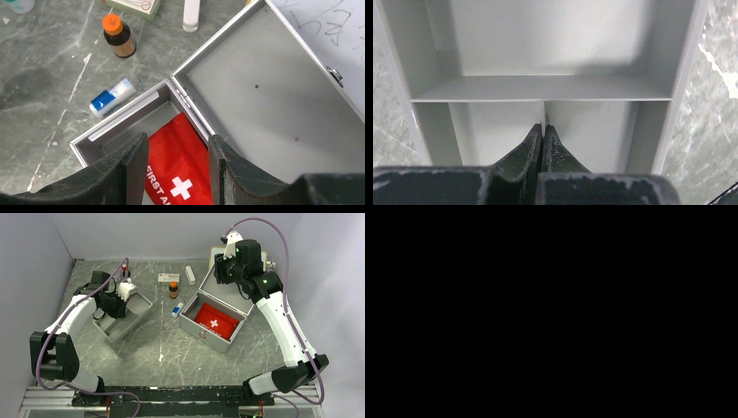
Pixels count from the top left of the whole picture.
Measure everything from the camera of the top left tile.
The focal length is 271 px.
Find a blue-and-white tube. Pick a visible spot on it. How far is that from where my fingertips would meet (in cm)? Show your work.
Where the fingertips would meet: at (182, 136), depth ≈ 14.9 cm
Blue-and-white tube: at (112, 96), depth ≈ 45.8 cm
Ahead = object depth - fingertip depth = 45.8 - 14.9 = 30.9 cm
Right of the fingertips ≈ -12.5 cm
Down from the fingertips ≈ -3.4 cm
Straight-line distance = sqrt(ahead^2 + right^2 + down^2) = sqrt(30.9^2 + (-12.5)^2 + (-3.4)^2) = 33.5 cm
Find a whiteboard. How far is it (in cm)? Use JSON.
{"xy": [347, 19], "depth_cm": 41.7}
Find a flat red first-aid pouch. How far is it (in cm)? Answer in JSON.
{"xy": [183, 190], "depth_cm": 41.3}
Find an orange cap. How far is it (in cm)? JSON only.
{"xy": [112, 22], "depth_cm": 41.1}
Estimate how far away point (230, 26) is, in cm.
33.3
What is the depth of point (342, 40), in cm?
42.9
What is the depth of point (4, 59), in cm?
49.9
